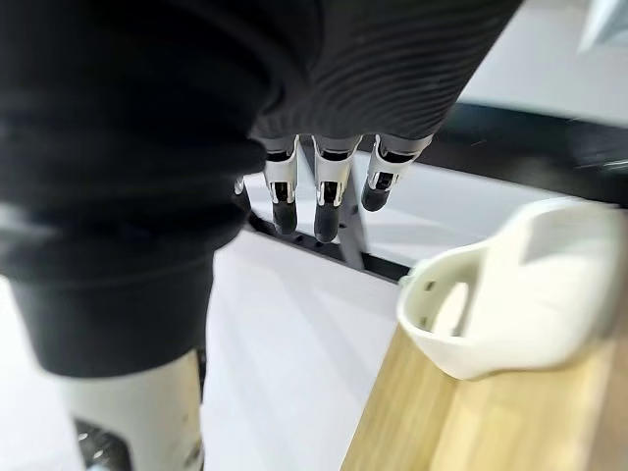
pixel (535,393) distance from lens (m) = 0.142
pixel (113,382) depth (from camera) (m) = 0.050
pixel (533,143) depth value (m) = 0.144
